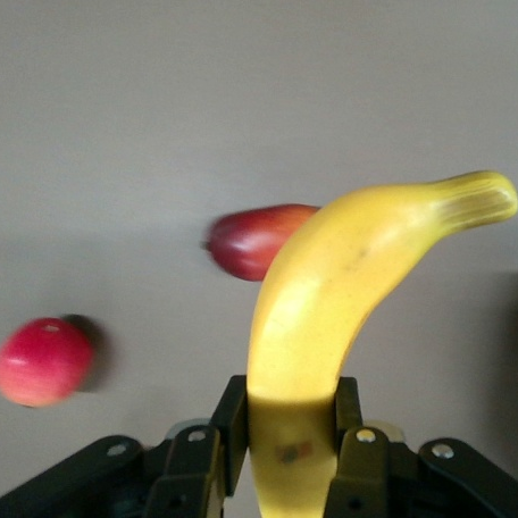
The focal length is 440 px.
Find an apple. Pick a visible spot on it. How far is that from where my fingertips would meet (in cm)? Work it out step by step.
Where the fingertips would meet: at (291, 416), depth ≈ 16.4 cm
Apple: at (41, 364), depth ≈ 38.5 cm
Ahead = object depth − fingertip depth = 38.5 − 16.4 = 22.1 cm
Right of the fingertips ≈ -23.5 cm
Down from the fingertips ≈ 3.8 cm
Distance = √(ahead² + right² + down²) = √(22.1² + (-23.5)² + 3.8²) = 32.5 cm
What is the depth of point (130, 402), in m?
0.445
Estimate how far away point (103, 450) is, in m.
0.108
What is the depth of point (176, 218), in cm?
42.9
